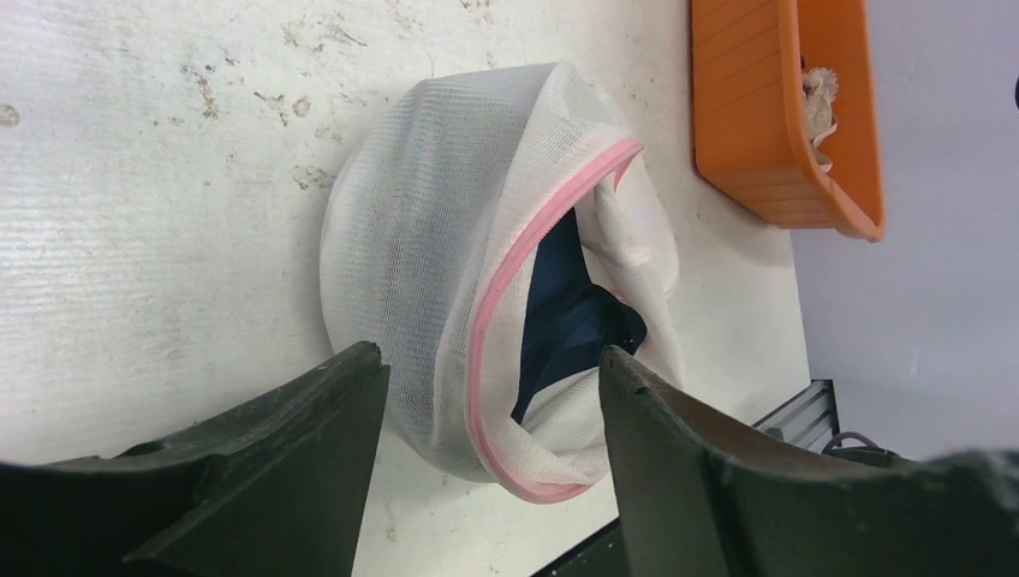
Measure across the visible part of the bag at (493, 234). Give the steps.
Real size ≈ 16.8 cm
Edges: (472, 73), (529, 501)
Size in the image = √((529 - 472)² + (501 - 73)²) = 432 px
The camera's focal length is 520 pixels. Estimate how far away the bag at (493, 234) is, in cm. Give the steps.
Depth = focal length × real size / size in the image = 520 × 16.8 / 432 = 20.2 cm
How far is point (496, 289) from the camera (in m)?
0.146
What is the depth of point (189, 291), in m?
0.194
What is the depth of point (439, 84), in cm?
20.6
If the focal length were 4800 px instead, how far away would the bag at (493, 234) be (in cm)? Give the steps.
Depth = focal length × real size / size in the image = 4800 × 16.8 / 432 = 186.7 cm
